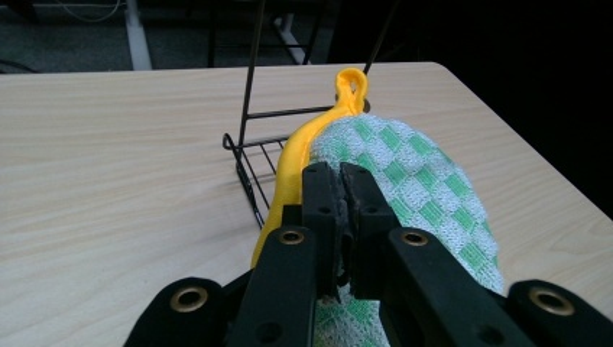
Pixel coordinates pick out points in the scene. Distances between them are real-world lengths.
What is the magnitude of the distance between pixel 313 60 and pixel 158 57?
747 millimetres

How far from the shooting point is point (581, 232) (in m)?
0.37

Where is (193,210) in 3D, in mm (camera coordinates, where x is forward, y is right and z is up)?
(260, -93, -31)

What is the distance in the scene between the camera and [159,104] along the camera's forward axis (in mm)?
327

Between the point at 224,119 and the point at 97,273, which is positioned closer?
the point at 97,273

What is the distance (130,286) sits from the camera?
0.21m

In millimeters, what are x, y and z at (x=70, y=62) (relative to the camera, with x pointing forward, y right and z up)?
(1242, -941, 441)

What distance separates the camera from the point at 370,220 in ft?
0.26

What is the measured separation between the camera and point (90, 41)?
4.453 feet

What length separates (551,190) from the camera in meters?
0.41

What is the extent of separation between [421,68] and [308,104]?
0.855 feet

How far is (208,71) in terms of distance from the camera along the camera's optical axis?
1.265ft

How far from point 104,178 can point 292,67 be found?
0.28 m

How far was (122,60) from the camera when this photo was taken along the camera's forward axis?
133.5cm

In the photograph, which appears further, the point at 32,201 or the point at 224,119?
the point at 224,119

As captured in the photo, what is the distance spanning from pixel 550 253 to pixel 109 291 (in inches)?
16.44

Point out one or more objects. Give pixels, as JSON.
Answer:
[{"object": "wire rack", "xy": [249, 145]}]

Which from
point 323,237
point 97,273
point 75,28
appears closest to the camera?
point 323,237
